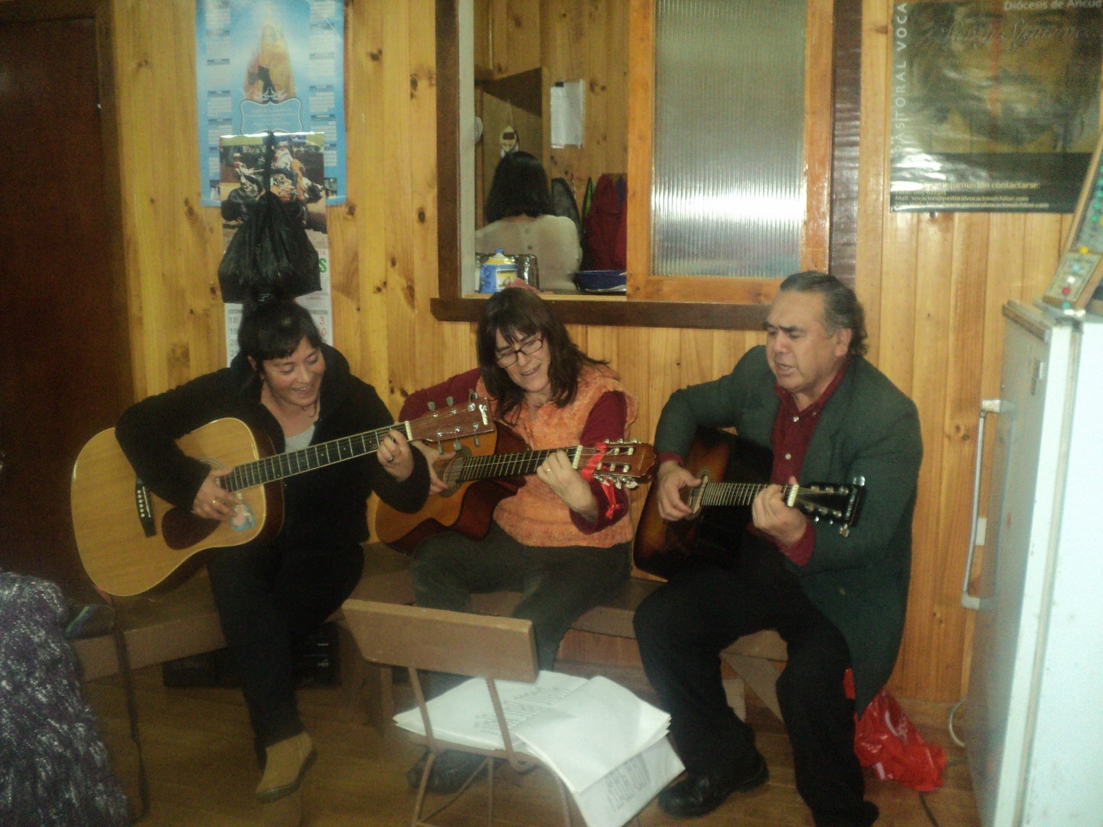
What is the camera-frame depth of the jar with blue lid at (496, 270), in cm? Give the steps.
Edges: (498, 248), (498, 291)
Real size across the line of sight ≈ 12.6 cm
Apparent size = 291 - 248 = 43 px
Focal length ≈ 950 px
Depth = focal length × real size / apparent size = 950 × 12.6 / 43 = 278.4 cm
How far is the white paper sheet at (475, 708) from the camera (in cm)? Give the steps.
Edges: (393, 718), (561, 700)
Real size across the line of sight ≈ 30.0 cm
Apparent size = √((561 - 393)² + (718 - 700)²) = 169 px
Depth = focal length × real size / apparent size = 950 × 30.0 / 169 = 168.6 cm
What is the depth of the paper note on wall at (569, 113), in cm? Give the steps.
Edges: (563, 81), (563, 147)
Real size across the line of sight ≈ 29.5 cm
Apparent size = 147 - 81 = 66 px
Depth = focal length × real size / apparent size = 950 × 29.5 / 66 = 424.6 cm
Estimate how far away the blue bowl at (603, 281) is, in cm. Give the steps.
Edges: (575, 281), (626, 281)
Real size across the line of sight ≈ 15.3 cm
Apparent size = 626 - 575 = 51 px
Depth = focal length × real size / apparent size = 950 × 15.3 / 51 = 285.0 cm
